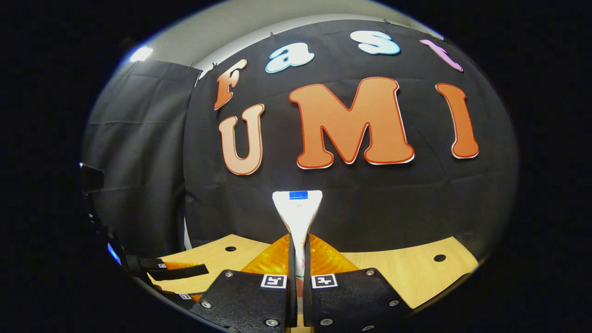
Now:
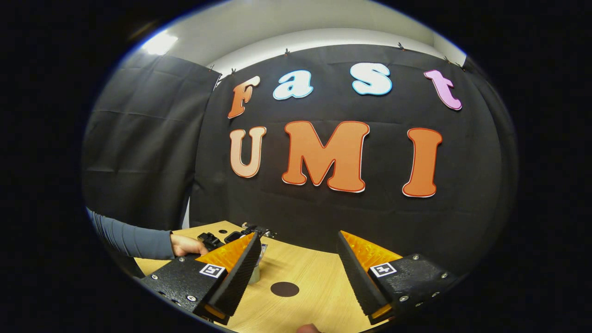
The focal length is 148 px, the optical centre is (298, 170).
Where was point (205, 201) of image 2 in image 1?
[203, 214]
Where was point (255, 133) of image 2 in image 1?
[250, 114]
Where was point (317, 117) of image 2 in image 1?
[329, 79]
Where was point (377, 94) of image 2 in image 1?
[388, 53]
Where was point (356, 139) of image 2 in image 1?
[388, 95]
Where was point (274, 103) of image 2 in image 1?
[269, 77]
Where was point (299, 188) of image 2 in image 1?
[323, 172]
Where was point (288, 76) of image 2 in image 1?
[280, 51]
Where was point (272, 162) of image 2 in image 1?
[279, 144]
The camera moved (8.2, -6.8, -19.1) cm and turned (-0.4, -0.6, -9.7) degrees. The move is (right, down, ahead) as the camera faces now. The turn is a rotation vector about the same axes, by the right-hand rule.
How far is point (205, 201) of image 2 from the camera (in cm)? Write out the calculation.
In image 1: (203, 214)
Lens distortion: too large to triangulate
Depth ≈ 87.6 cm
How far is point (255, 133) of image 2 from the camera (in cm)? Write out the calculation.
In image 1: (250, 114)
Lens distortion: too large to triangulate
Depth ≈ 74.0 cm
